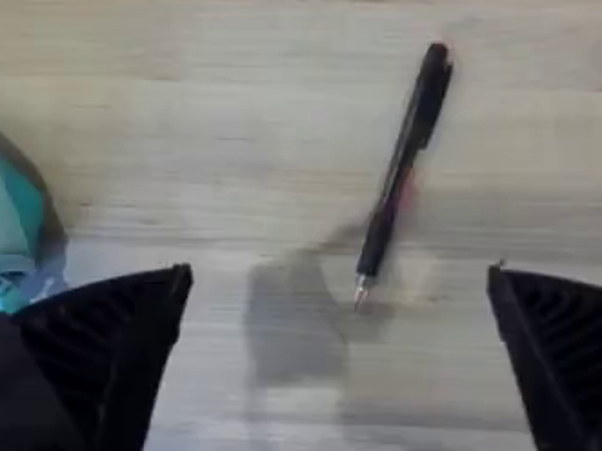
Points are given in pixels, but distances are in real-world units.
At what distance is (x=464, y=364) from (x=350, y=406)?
0.065 meters

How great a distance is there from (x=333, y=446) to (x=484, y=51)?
227 mm

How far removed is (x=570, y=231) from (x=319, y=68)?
161 mm

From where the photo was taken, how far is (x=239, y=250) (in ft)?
1.185

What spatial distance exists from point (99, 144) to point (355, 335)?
17.4 cm

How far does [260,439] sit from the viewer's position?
35.6 centimetres

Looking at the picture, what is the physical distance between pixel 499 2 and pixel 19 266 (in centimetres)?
28.1

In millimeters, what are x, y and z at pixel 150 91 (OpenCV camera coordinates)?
(-82, -73, 369)

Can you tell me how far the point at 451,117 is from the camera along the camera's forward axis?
355mm

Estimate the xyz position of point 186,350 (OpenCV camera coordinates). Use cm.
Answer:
(-6.1, 6.7, 36.1)

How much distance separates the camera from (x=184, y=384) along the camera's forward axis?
14.18 inches

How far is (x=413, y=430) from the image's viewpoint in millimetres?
350

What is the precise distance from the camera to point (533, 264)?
34.9cm

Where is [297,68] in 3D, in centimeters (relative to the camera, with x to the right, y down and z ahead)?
(-0.2, -8.6, 36.3)

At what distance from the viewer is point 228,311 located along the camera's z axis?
360 mm

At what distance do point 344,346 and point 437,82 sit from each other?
0.148 metres

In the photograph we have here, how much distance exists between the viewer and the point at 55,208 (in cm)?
37.0

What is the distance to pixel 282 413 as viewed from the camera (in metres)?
0.355
